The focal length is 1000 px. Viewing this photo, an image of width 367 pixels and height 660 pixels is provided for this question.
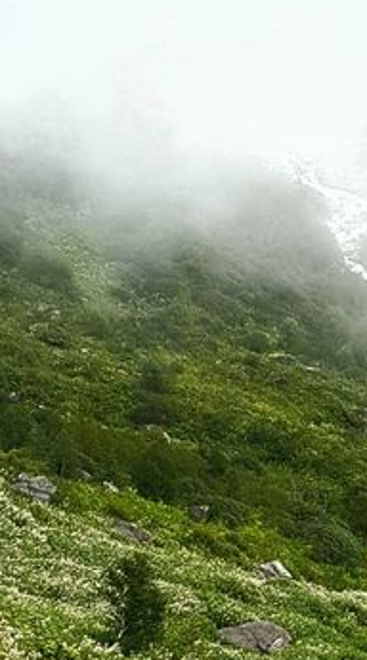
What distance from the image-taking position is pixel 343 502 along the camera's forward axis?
227ft

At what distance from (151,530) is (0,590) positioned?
19.3 metres

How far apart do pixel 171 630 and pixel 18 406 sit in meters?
46.6

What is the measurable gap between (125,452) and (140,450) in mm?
1060

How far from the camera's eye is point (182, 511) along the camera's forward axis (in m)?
50.8

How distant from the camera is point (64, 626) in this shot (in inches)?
839

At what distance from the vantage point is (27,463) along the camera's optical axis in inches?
1986

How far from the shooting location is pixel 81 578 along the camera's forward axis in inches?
1111

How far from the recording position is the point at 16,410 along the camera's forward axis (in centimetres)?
6805

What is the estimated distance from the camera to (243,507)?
2223 inches

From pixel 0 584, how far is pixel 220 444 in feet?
171

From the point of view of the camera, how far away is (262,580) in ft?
124

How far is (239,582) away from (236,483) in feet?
98.7

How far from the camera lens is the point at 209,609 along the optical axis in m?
29.9

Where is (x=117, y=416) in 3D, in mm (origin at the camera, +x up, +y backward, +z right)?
(-6828, -78088, -5109)

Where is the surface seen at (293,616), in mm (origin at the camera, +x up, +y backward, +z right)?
(-9586, -32278, 3641)

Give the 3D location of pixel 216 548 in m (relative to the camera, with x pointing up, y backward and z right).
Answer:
(-9.69, -43.50, 1.44)
